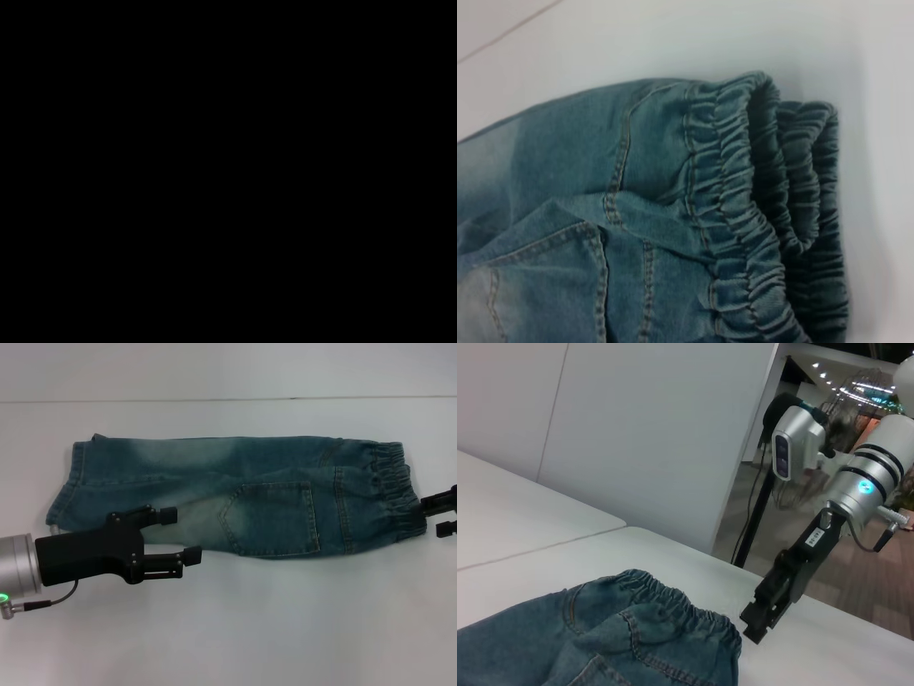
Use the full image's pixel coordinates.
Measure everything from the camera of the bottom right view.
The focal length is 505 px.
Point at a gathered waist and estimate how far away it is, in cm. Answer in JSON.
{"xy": [676, 616], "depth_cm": 47.9}
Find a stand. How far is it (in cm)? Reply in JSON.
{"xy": [757, 514], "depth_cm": 172.5}
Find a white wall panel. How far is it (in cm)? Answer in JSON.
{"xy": [652, 406], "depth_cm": 92.4}
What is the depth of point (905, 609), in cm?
329.4
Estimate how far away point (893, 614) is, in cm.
313.4
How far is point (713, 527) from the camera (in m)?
0.902
